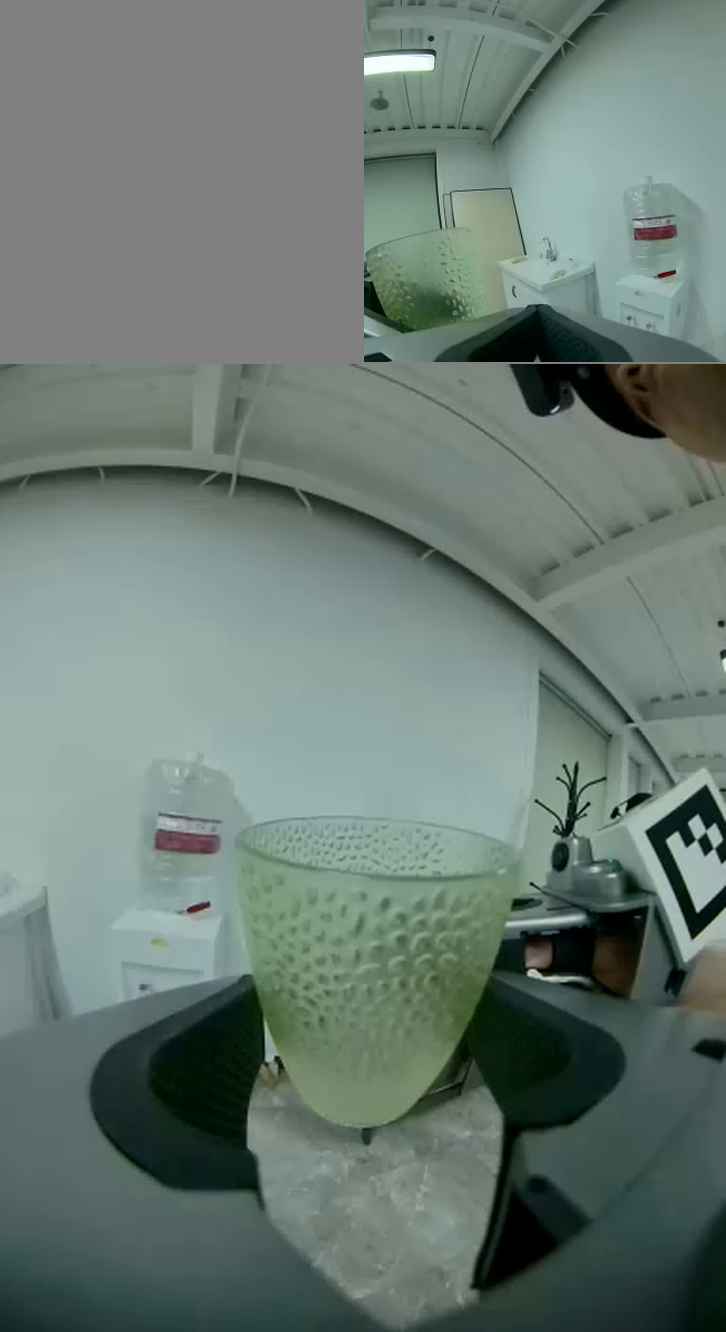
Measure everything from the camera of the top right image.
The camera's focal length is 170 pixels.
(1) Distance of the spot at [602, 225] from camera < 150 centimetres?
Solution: Yes
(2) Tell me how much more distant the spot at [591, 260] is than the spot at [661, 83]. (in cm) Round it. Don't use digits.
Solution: Thirty-seven centimetres
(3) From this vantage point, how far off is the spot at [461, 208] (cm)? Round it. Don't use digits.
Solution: Two hundred one centimetres
